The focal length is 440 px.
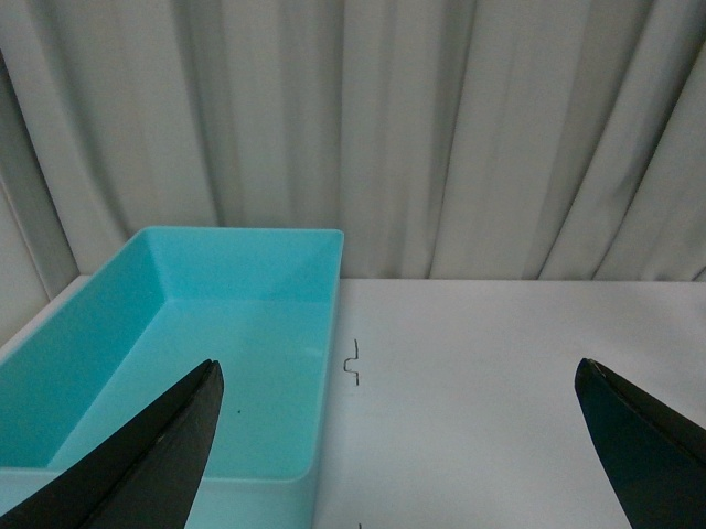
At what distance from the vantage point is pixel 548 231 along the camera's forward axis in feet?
1.87

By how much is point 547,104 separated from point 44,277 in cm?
63.0

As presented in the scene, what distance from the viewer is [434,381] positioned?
17.65 inches

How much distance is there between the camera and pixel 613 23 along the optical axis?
0.44 m

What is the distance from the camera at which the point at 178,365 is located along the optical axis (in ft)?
1.52

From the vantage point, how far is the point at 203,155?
1.649 ft

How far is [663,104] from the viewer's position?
0.48 metres

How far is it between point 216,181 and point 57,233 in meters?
0.23

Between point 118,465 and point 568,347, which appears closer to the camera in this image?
point 118,465

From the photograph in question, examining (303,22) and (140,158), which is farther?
(140,158)

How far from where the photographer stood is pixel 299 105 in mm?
483

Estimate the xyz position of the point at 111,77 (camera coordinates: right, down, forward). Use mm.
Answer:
(-257, -207, 466)

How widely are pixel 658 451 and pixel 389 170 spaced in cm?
46.8

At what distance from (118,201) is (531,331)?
533 mm

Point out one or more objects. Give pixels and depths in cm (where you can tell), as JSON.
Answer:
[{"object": "empty turquoise rectangular plastic bin", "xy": [238, 266]}, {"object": "pale pleated curtain", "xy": [442, 133], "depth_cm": 50.3}]

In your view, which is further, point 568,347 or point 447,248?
point 447,248

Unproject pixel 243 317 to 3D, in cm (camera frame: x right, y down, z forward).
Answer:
(-13.2, 5.7, 53.3)

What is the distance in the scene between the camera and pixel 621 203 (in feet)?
1.79
